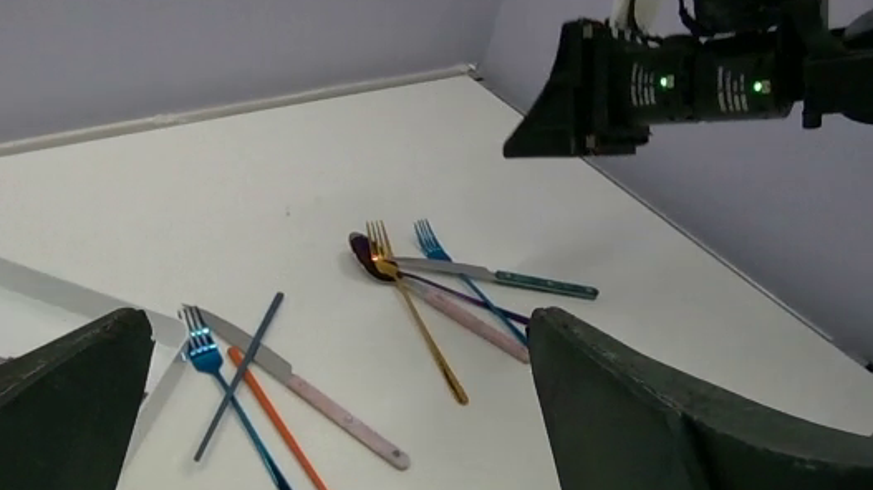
how far ahead of the gripper tips is the orange stick along its axis
(A) 11 centimeters
(B) 19 centimeters
B

Is the target, the orange stick, left or right of where the fingers are?
(A) left
(B) right
A

